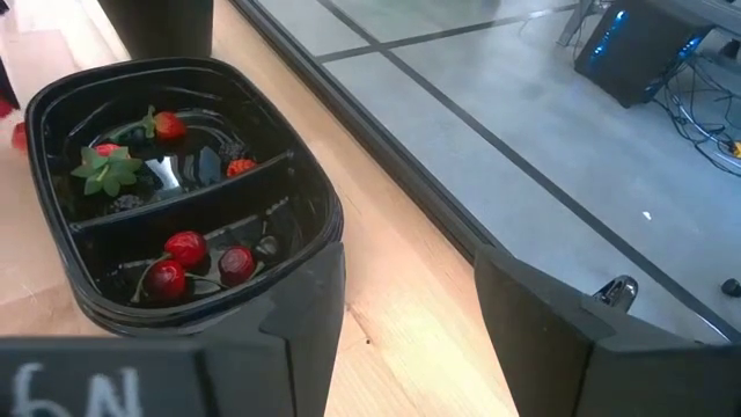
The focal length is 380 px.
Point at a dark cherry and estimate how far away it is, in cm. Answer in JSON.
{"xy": [237, 261], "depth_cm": 24.0}
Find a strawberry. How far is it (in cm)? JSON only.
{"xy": [170, 129], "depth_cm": 31.2}
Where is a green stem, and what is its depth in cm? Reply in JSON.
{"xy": [166, 256], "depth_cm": 23.8}
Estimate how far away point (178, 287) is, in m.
0.227
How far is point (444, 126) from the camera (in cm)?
186.9
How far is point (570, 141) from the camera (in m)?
1.953
